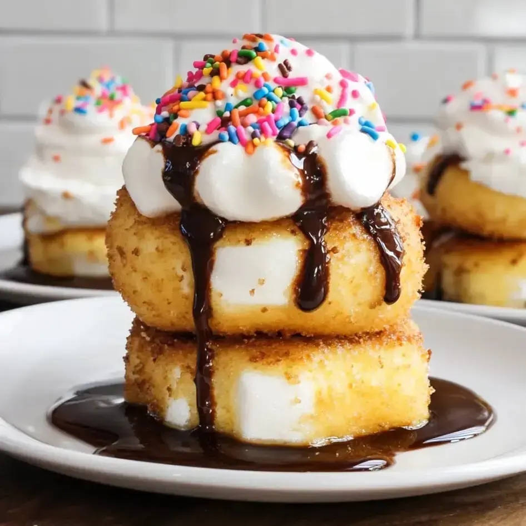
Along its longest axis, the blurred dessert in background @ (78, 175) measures 0.10m.
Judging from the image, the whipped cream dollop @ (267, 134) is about 0.07m long.
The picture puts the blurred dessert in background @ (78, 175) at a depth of 0.64m.
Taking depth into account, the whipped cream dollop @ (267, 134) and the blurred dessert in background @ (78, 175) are 0.27m apart.
